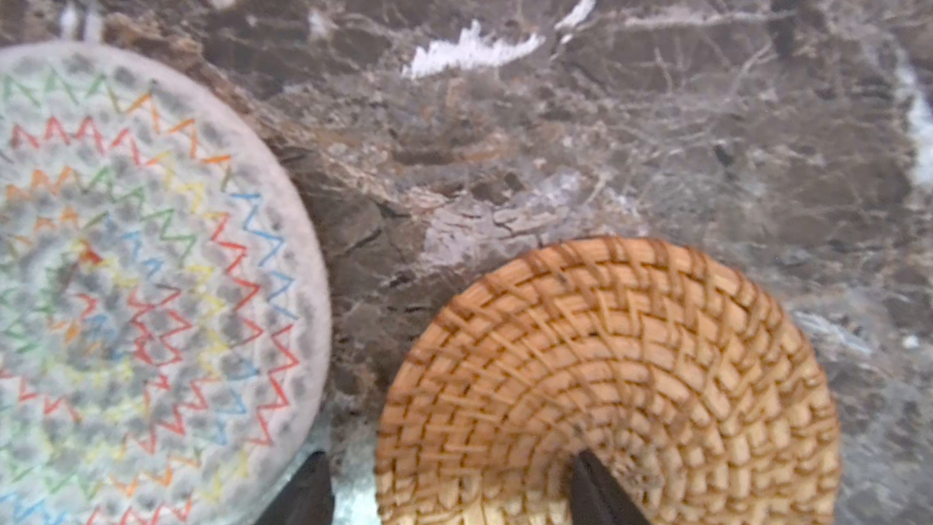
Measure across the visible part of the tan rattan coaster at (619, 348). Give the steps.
Real span ~ 10.4 cm
Edge pixels: (380, 424), (837, 424)
Span in pixels = 837 - 380 = 457 px
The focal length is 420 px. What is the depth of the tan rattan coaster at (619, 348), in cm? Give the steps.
Depth = focal length * real span / span in pixels = 420 * 10.4 / 457 = 9.6 cm
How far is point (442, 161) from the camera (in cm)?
9.3
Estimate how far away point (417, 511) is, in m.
0.097
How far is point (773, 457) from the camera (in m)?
0.095
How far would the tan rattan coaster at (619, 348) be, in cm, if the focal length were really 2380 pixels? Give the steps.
Depth = focal length * real span / span in pixels = 2380 * 10.4 / 457 = 54.2 cm
